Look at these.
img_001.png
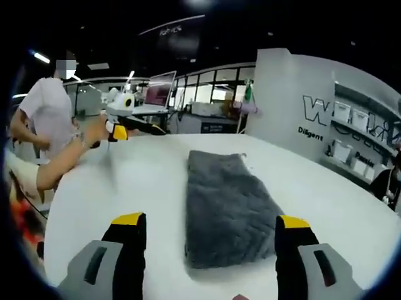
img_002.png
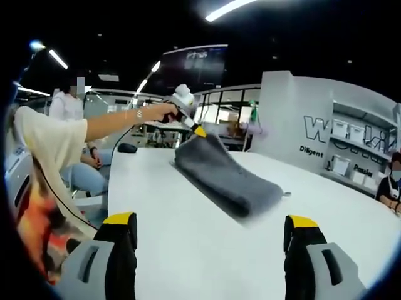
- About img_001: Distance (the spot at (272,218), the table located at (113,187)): 31.8cm
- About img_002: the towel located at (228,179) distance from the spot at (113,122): 37.6cm
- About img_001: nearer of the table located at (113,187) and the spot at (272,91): the table located at (113,187)
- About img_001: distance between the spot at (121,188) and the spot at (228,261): 24.1cm
